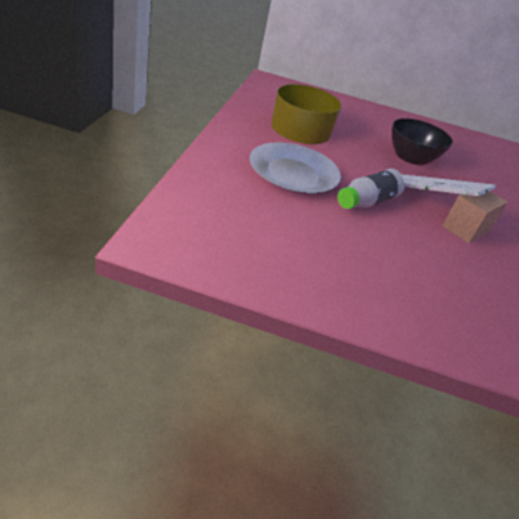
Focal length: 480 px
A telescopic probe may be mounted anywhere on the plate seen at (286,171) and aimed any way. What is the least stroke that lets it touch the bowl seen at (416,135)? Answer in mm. 147 millimeters
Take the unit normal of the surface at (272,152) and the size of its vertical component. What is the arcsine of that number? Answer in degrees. 69 deg
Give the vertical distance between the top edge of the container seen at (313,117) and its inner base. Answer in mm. 59 millimeters
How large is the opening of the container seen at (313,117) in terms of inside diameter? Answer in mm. 117 millimeters
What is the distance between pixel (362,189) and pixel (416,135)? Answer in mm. 303 millimeters
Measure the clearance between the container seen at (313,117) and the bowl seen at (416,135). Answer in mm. 99 millimeters
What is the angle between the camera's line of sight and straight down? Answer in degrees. 50 deg
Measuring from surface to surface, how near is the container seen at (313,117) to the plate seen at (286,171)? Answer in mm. 39 millimeters
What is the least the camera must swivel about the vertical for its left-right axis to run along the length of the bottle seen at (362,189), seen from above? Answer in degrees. 39 deg
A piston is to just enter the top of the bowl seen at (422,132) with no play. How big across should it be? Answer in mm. 108 millimeters
